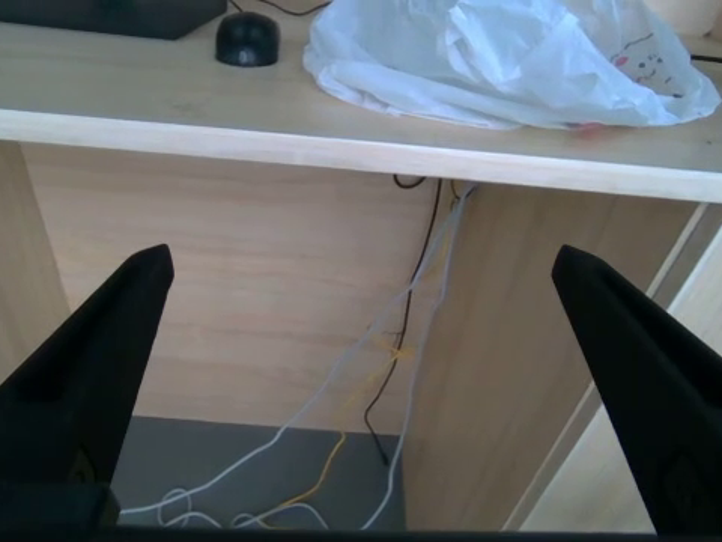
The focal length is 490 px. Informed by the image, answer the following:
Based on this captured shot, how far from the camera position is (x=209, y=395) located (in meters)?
1.050

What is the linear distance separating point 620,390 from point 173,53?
39.1cm

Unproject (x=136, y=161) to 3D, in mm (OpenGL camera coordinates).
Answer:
(-355, 170, -748)

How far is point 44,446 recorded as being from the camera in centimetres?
6.8

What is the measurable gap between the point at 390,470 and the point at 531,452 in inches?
23.92

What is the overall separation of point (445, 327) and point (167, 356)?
0.567m

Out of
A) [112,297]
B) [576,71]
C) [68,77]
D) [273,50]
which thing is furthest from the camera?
[273,50]

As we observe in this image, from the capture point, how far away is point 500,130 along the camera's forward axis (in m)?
0.321

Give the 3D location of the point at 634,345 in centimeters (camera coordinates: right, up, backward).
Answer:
(5.3, -1.5, -10.0)

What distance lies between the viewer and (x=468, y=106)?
302 millimetres

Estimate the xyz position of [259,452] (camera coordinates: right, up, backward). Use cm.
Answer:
(-22.4, -39.6, -104.5)

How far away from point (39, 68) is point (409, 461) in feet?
3.033

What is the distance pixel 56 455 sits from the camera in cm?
6.9

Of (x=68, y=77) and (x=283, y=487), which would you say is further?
(x=283, y=487)

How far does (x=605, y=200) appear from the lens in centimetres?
42.3

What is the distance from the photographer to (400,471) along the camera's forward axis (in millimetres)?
1053

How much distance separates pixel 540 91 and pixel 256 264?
661 mm

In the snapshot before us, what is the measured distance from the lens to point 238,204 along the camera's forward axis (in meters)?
0.788

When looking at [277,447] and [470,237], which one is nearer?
[470,237]

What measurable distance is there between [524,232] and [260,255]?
0.455 meters

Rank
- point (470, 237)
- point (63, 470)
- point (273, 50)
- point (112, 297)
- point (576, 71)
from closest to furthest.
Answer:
1. point (63, 470)
2. point (112, 297)
3. point (576, 71)
4. point (273, 50)
5. point (470, 237)

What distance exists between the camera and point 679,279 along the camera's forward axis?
13.83 inches

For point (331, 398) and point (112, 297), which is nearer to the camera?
point (112, 297)
